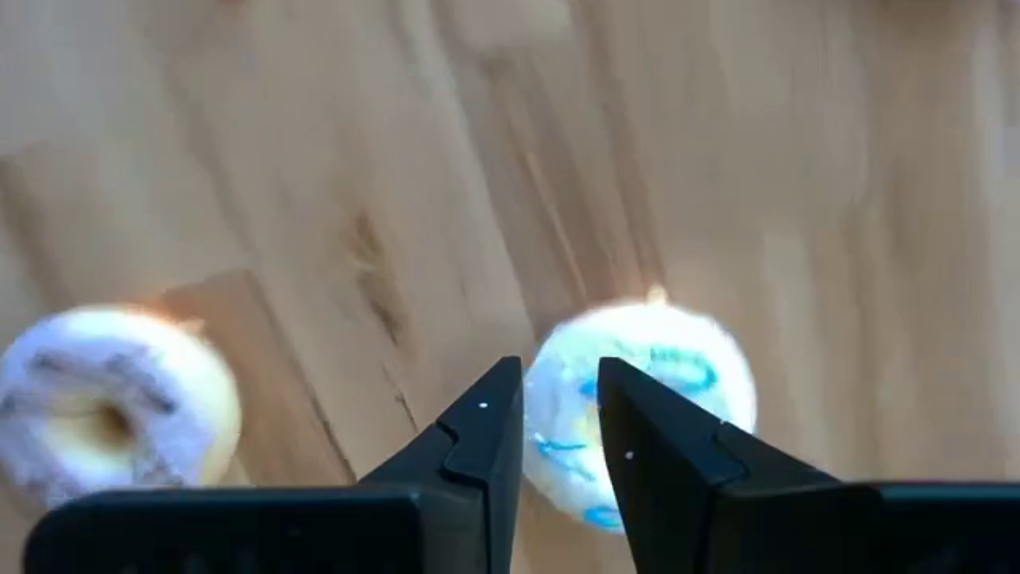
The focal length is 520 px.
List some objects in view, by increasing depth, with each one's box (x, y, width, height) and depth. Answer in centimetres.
- white blue frosted donut: [523, 303, 234, 230]; 16.8 cm
- white purple frosted donut: [0, 306, 241, 201]; 17.7 cm

